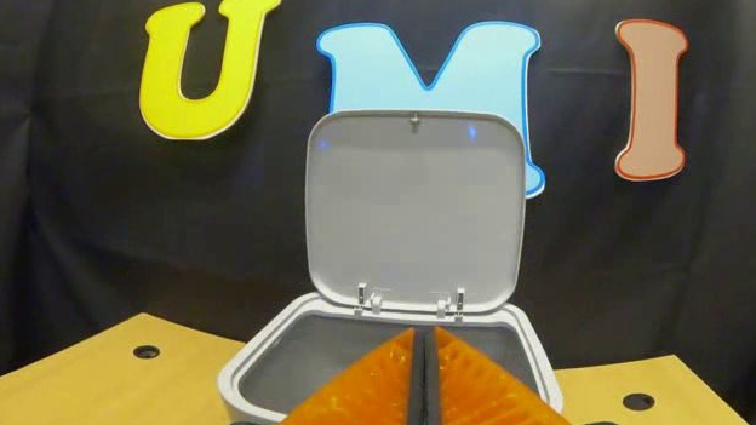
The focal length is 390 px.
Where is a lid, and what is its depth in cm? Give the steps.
Position in the image: (416, 202)
Edges: (305, 207), (524, 214)
Size in the image = √((524 - 305)² + (214 - 207)²) = 219 px
Real size ≈ 18.9 cm
Depth = focal length × real size / size in the image = 390 × 18.9 / 219 = 33.7 cm
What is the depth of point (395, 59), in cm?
53.9
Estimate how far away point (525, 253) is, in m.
0.567
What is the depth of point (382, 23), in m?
0.548
